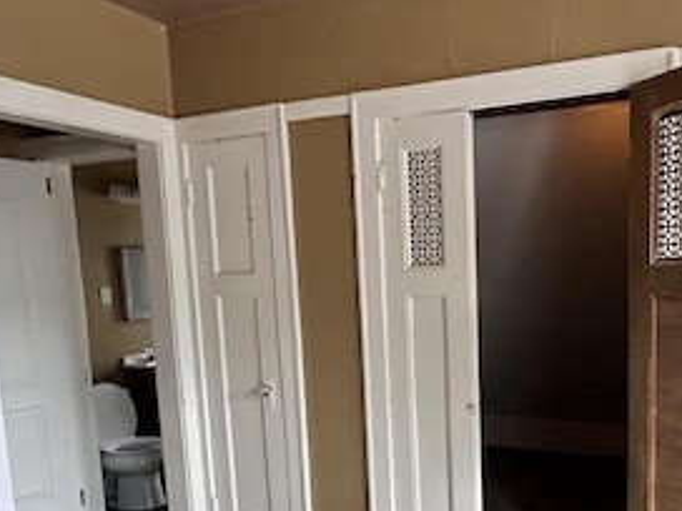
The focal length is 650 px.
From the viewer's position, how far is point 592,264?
15.2ft

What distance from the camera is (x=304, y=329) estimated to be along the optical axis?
10.0 feet

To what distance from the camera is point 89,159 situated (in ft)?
13.6

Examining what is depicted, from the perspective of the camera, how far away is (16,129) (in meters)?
4.21

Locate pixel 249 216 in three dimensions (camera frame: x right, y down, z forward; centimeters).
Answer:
(-37, -15, 322)

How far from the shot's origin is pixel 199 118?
3406 mm

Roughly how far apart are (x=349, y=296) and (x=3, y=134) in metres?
2.27

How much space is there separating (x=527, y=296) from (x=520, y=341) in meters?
0.41

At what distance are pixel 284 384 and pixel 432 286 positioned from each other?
90cm

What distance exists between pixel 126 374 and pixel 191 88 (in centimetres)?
227

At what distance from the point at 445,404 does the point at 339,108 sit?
4.34 ft

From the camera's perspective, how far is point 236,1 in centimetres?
321

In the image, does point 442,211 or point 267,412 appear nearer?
point 442,211

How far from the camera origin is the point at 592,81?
231cm

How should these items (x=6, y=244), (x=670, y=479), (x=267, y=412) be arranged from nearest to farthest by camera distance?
1. (x=670, y=479)
2. (x=267, y=412)
3. (x=6, y=244)

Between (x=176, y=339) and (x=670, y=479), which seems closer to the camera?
(x=670, y=479)

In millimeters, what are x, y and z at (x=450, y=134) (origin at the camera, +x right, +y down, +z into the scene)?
(452, -462, 2637)

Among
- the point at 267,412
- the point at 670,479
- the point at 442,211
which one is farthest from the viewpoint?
the point at 267,412

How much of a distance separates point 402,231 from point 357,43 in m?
0.81

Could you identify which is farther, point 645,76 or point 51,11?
point 51,11

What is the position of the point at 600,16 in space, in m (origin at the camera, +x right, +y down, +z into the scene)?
(0.94, -0.85, 2.33)

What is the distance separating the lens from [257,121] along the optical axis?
3194 millimetres

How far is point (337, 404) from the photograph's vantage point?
2.97m
